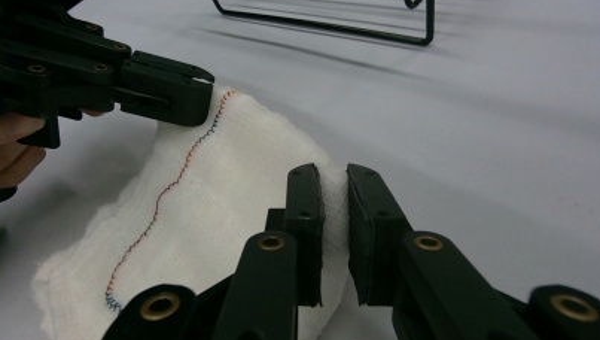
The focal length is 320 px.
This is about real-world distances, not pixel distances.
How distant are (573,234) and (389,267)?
0.086m

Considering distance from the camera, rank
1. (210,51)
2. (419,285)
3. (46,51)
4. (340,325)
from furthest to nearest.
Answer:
1. (210,51)
2. (46,51)
3. (340,325)
4. (419,285)

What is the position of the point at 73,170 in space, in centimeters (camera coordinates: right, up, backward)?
(-16.1, -0.1, -23.0)

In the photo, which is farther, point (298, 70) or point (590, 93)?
point (298, 70)

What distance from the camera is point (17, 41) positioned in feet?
0.497

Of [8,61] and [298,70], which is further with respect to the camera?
[298,70]

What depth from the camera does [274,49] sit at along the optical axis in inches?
9.41

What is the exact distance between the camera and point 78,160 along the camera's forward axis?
0.236 metres

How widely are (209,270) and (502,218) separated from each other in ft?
0.377

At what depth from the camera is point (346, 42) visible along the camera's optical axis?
0.716ft

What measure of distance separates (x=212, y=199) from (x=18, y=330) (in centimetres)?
12.5

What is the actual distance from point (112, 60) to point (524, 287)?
0.656 feet

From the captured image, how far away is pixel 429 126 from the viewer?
16.0 centimetres

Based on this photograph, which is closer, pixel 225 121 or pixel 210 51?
pixel 225 121

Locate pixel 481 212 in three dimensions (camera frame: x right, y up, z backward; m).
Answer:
(0.073, -0.017, -0.129)

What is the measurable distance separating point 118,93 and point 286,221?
0.388ft

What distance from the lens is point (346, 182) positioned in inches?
4.04

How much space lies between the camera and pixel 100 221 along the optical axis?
177mm

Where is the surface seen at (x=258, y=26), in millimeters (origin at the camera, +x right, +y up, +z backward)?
(-34, 118, -266)

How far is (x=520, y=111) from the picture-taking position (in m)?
0.149

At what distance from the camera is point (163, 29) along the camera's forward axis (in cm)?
32.0

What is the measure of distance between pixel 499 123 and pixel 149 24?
13.30 inches

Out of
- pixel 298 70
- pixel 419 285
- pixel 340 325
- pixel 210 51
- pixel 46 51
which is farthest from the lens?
pixel 210 51
